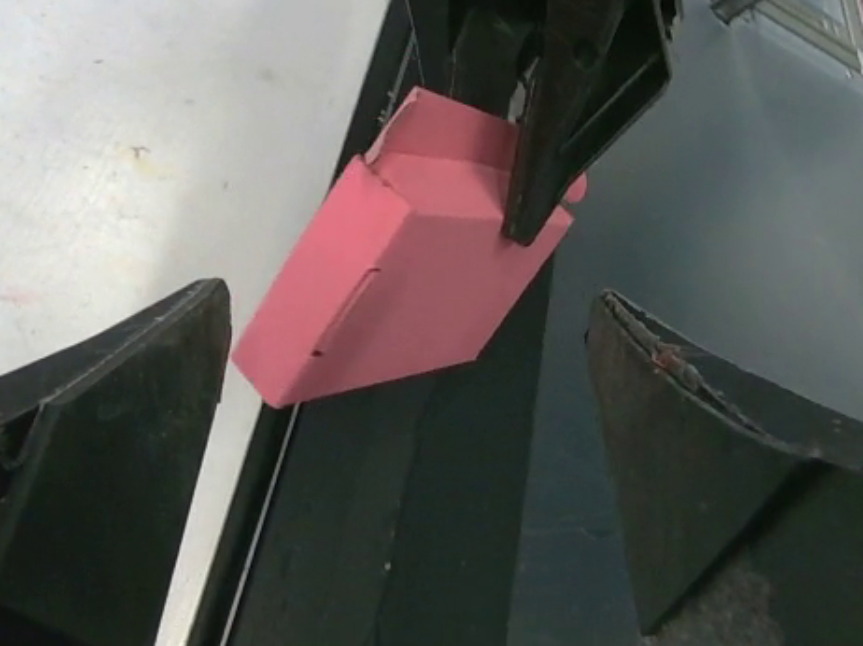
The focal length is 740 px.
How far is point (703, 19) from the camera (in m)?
0.718
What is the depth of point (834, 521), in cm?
5.6
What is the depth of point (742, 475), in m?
0.073
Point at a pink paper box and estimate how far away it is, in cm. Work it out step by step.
Location: (402, 279)
Endpoints: (313, 398), (511, 124)
Apparent span = √((511 − 313)² + (398 − 124)²) = 338 px
True span ≈ 11.2 cm
Depth = focal length × true span ÷ apparent span = 740 × 11.2 ÷ 338 = 24.5 cm
